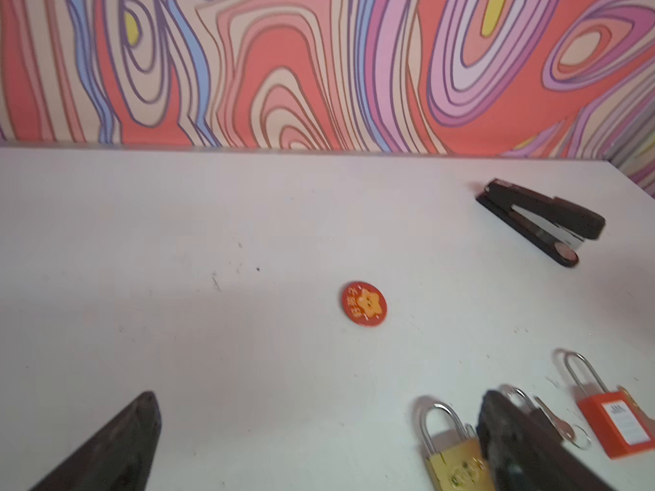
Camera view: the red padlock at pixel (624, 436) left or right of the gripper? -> Right
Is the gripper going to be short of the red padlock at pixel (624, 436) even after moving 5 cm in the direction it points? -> Yes
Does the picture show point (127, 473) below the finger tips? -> Yes
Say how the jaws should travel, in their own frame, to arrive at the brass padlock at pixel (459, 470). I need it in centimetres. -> 10.9 cm right, then 17.9 cm down, then 8.1 cm forward
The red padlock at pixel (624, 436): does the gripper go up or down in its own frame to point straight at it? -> Down
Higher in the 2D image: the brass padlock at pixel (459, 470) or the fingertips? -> The fingertips
